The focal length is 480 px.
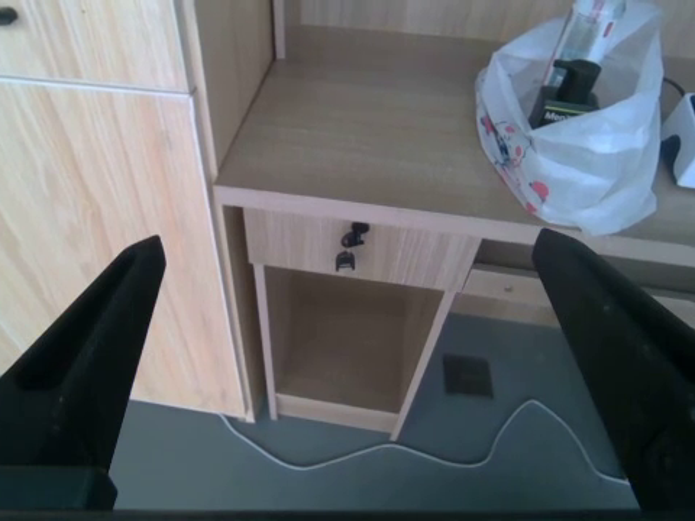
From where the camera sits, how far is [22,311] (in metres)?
0.703

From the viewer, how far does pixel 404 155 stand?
567 mm

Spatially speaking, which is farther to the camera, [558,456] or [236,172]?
[558,456]

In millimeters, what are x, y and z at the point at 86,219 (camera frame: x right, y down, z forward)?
(-318, -50, 549)

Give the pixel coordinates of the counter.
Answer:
(388, 130)

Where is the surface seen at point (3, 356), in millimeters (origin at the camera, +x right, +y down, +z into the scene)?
(-641, 180, 820)

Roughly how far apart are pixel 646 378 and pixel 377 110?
57.5 centimetres

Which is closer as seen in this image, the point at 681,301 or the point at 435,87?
the point at 681,301

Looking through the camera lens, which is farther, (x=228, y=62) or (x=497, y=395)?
(x=497, y=395)

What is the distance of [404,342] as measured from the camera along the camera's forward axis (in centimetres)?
95.1

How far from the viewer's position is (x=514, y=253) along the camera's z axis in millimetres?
593

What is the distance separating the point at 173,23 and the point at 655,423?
1.382 ft

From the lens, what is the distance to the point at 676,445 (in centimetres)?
8.2

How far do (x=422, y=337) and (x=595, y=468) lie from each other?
0.526m

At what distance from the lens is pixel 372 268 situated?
0.589 m

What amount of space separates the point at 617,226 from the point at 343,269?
11.39 inches

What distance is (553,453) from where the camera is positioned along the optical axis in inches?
39.10

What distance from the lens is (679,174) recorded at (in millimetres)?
561
